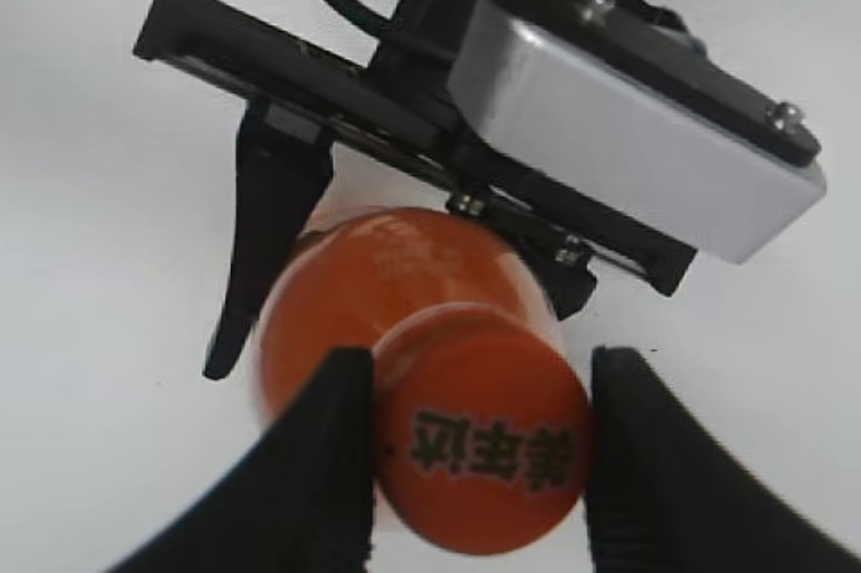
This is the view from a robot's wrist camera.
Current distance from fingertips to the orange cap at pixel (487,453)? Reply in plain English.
Straight-line range from the fingertips to the orange cap at pixel (487,453): 12 mm.
